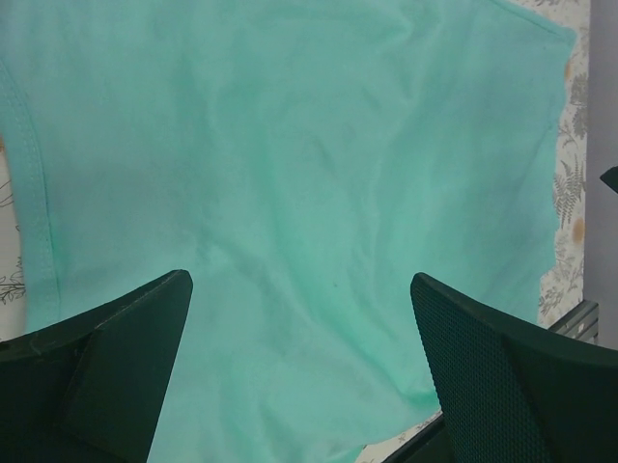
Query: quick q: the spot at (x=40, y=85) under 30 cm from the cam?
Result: Yes.
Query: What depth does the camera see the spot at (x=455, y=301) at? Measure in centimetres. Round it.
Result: 11 cm.
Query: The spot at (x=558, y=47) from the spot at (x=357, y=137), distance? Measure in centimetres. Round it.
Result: 36 cm.
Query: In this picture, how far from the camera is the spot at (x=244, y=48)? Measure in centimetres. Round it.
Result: 24 cm.
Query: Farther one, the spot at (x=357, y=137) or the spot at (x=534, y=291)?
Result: The spot at (x=534, y=291).
